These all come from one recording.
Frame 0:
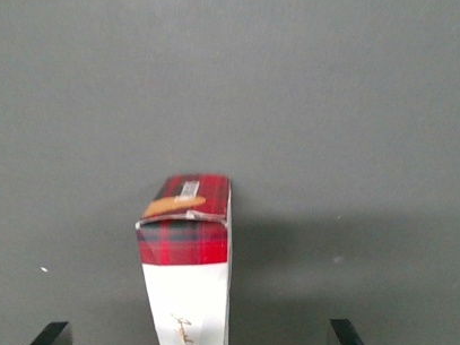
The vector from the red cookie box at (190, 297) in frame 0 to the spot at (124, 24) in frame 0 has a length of 17.7 cm.
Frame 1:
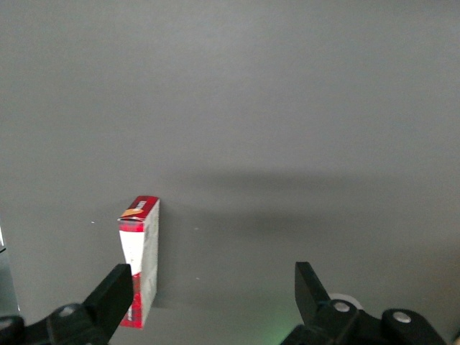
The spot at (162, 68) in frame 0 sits 28.3 cm from the camera.
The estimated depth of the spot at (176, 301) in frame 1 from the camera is 59.3 cm.
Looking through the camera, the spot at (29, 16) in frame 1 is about 44.5 cm away.
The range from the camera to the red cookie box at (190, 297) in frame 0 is 20.0 cm.
